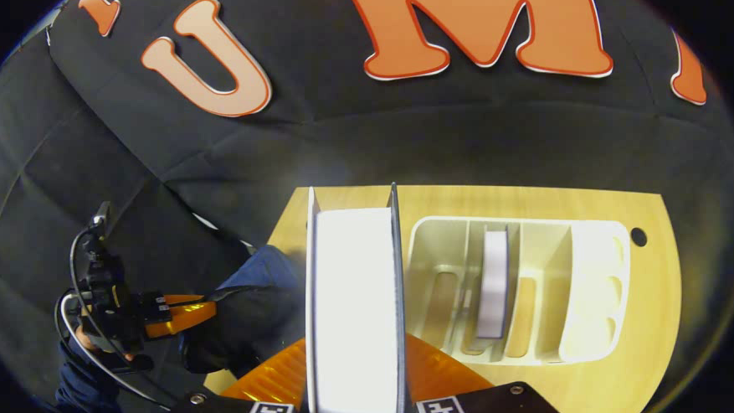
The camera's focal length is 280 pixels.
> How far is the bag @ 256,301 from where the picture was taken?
Roughly 36.3 cm.
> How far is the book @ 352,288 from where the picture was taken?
Roughly 11.0 cm.
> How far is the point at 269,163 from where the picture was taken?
Roughly 68.9 cm.
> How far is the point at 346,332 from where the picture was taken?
Roughly 10.0 cm.
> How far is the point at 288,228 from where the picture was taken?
Roughly 80.0 cm.
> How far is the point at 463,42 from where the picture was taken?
Roughly 28.4 cm.
